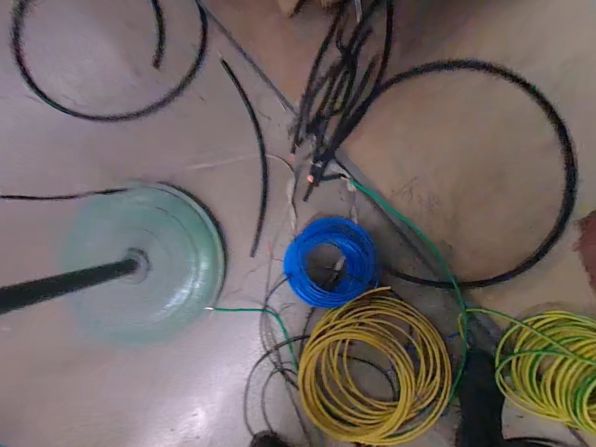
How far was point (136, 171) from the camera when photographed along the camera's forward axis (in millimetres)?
662

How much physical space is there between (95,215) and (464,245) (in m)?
0.773

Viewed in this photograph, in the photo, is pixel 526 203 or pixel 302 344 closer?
pixel 526 203

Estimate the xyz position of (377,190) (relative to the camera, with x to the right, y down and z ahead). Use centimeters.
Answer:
(17.3, -7.2, 60.4)

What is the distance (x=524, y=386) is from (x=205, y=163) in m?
0.840

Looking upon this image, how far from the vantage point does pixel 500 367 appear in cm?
58.2

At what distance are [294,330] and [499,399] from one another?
521 millimetres

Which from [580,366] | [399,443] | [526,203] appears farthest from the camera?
[399,443]

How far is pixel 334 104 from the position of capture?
0.591 m

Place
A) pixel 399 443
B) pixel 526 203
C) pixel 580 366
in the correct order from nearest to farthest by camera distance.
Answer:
1. pixel 580 366
2. pixel 526 203
3. pixel 399 443

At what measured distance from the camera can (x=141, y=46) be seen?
83.5cm

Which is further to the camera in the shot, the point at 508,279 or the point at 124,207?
the point at 124,207

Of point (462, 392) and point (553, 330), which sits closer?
point (553, 330)

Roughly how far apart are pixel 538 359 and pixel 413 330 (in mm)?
233

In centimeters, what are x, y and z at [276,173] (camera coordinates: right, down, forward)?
(-5.2, -12.4, 69.3)

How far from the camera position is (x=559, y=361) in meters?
0.502

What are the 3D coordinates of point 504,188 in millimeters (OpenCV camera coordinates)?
(446, -76, 588)

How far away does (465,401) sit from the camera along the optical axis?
2.297ft

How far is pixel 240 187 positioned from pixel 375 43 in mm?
443

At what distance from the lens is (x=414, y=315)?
26.50 inches

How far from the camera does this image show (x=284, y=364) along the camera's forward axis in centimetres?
70.1

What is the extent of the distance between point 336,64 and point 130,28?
0.651 metres

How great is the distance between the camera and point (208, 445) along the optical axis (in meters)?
0.716
